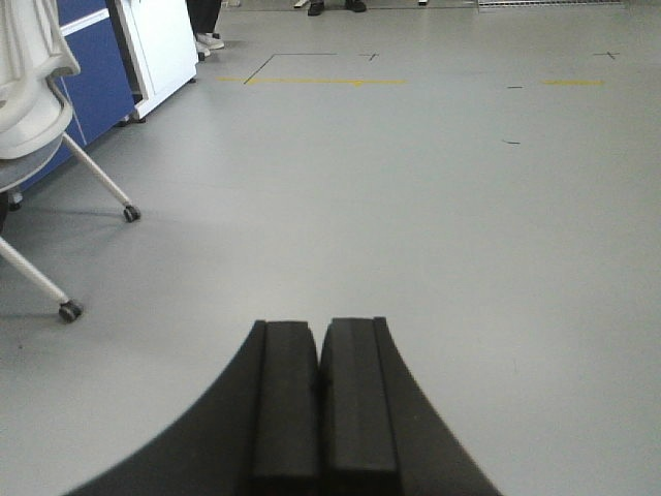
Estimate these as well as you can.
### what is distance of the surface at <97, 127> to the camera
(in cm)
approx. 226.3 centimeters

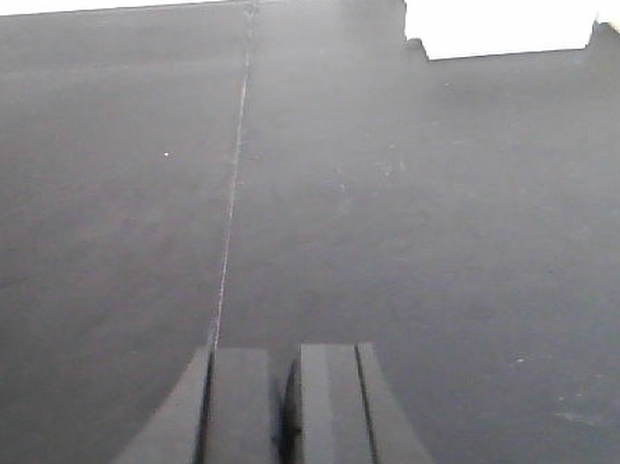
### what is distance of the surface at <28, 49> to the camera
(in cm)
approx. 65.4 centimeters

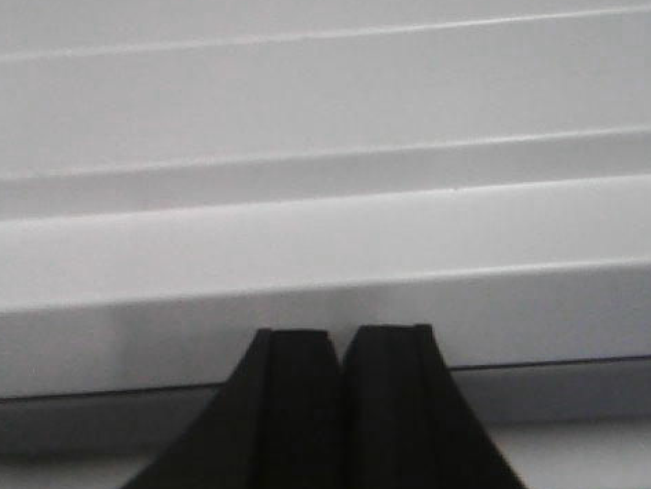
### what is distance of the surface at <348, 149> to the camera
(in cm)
approx. 15.0 centimeters

